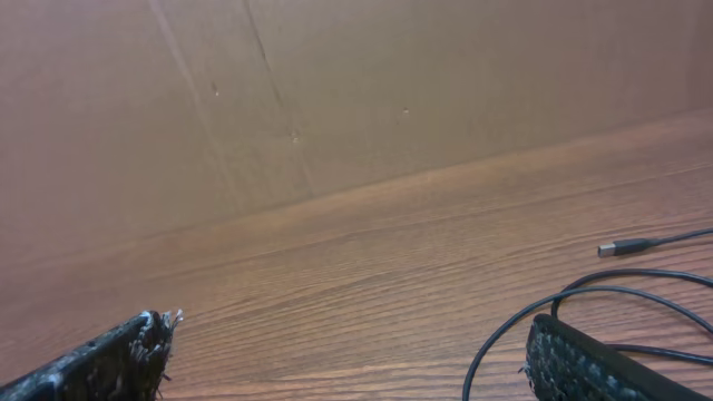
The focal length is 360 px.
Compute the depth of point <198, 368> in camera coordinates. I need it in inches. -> 14.1
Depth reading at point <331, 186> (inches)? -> 25.6
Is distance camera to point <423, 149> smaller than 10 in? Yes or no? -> no
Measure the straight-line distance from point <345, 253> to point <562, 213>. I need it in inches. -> 10.3
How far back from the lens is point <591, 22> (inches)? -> 20.1
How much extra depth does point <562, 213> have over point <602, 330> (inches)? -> 5.5
